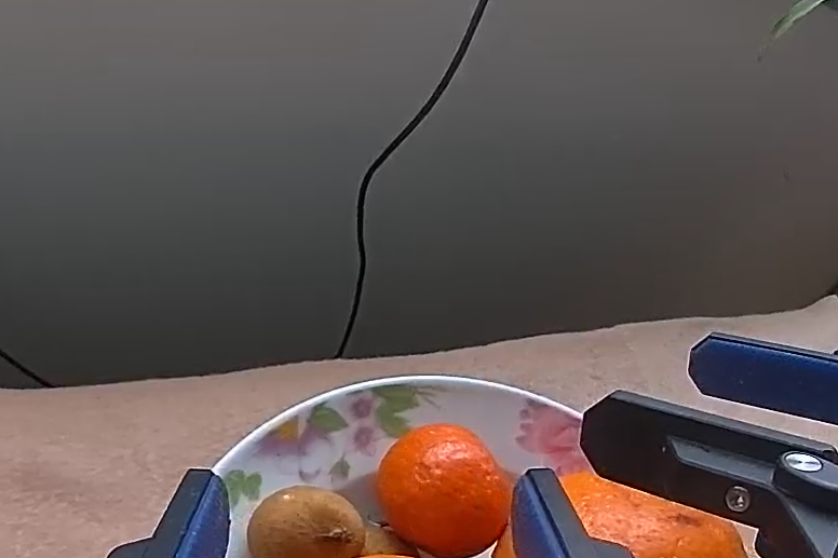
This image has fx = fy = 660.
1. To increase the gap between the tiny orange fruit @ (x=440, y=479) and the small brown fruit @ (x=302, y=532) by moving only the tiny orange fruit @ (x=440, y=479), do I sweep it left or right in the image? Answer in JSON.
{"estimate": "right"}
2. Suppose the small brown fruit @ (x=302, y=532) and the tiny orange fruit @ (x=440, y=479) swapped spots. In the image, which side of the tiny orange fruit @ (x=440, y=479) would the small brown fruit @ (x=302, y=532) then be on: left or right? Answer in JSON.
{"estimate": "right"}
